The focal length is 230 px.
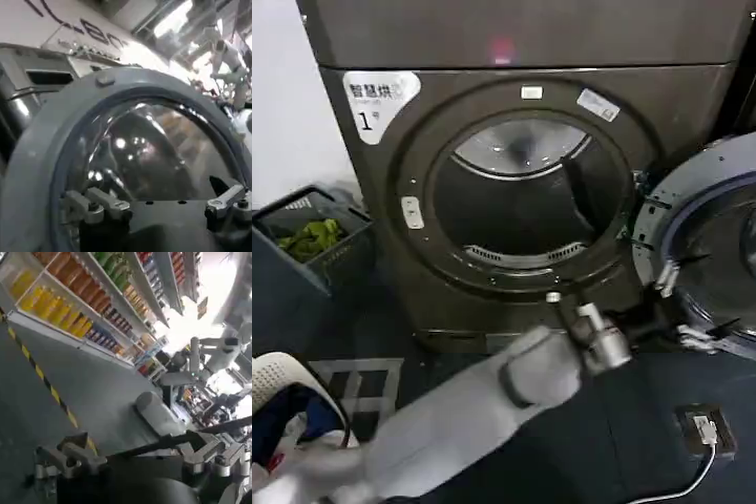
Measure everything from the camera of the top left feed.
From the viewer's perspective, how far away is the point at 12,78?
0.507 m

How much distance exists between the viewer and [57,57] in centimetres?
65.7

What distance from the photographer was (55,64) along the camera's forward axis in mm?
633

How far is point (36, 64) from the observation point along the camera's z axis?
574 millimetres

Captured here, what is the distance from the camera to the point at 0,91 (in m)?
0.495

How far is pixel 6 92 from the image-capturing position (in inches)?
19.43

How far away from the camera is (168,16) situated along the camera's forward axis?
5.855m

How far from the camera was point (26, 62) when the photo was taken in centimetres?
55.5

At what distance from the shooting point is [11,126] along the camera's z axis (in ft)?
1.581
